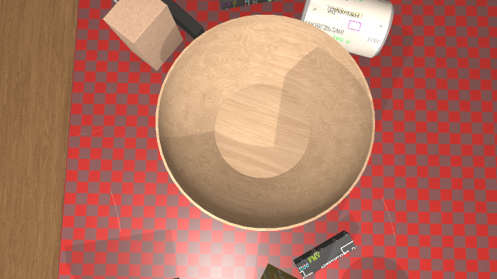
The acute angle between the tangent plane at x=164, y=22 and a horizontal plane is 90 degrees.
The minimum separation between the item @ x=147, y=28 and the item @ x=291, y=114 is 4.5 centimetres.
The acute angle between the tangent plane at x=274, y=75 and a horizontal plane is 44 degrees.
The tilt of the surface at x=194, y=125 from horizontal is 49 degrees.
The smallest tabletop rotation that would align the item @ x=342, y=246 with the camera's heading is 60 degrees.
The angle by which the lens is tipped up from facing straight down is 6 degrees.
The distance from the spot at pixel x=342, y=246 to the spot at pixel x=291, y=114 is 18.9 centimetres.
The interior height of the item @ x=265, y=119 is 9.4 centimetres.
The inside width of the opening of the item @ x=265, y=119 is 24.5 centimetres.
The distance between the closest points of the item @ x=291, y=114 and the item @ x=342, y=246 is 6.7 centimetres.
